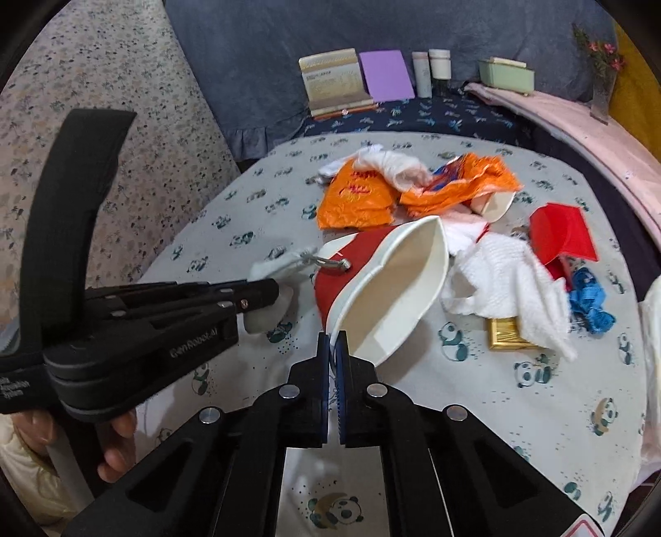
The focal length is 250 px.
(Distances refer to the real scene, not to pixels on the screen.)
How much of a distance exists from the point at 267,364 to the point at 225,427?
0.138 meters

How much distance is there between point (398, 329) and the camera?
0.157 m

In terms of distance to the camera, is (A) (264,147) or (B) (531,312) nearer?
(B) (531,312)

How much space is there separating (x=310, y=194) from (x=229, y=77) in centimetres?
72.3

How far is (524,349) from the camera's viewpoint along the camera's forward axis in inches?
5.96

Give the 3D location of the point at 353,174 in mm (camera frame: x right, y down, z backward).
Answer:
(26, -127, -296)

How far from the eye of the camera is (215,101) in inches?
26.73

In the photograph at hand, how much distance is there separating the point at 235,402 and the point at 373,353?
0.399 ft

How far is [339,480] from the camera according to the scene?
5.08 inches

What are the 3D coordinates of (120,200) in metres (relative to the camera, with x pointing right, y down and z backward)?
(-0.464, -0.170, -0.400)

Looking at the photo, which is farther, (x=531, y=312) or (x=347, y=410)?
(x=531, y=312)

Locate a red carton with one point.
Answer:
[562,236]

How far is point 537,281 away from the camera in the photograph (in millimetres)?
145

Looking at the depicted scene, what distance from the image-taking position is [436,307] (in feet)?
0.643

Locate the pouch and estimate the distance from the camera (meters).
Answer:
[269,269], 0.182 meters

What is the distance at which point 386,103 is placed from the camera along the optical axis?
0.706 meters

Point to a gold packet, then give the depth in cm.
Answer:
(506,333), 15.3 cm

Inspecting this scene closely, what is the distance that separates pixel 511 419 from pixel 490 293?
93 millimetres

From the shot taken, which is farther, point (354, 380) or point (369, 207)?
point (369, 207)

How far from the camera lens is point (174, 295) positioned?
134 mm
